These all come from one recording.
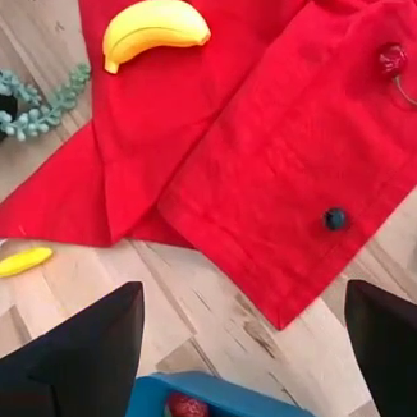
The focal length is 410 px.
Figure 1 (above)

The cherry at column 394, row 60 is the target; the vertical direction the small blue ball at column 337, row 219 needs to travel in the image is up.
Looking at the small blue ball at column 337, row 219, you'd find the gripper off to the left in this shot.
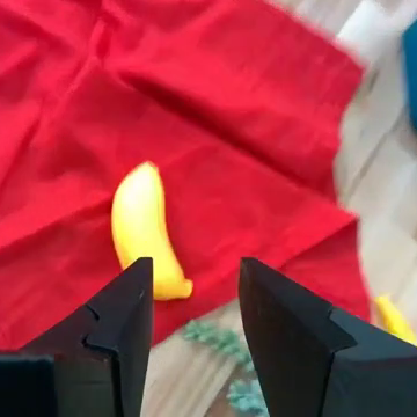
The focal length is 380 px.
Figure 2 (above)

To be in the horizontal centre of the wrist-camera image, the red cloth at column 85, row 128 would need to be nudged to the right.
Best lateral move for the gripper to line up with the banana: left.
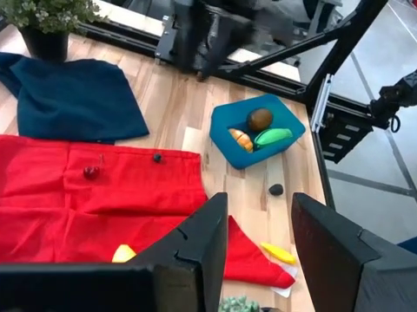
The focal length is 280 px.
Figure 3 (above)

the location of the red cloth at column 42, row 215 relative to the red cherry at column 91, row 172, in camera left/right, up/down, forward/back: 3.3 cm to the left, 5.6 cm down and 6.5 cm back
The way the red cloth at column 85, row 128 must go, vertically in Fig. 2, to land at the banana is down.
